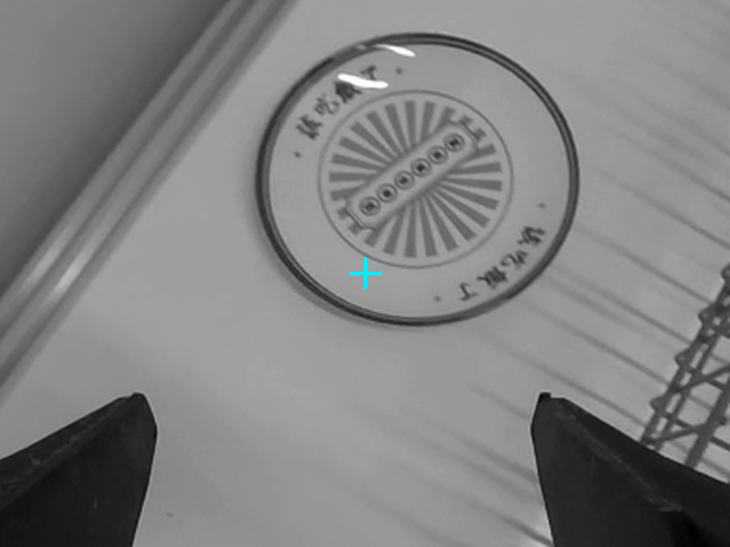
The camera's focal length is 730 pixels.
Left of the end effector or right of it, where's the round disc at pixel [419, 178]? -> Right
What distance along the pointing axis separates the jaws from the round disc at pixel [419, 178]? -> 29.3 cm
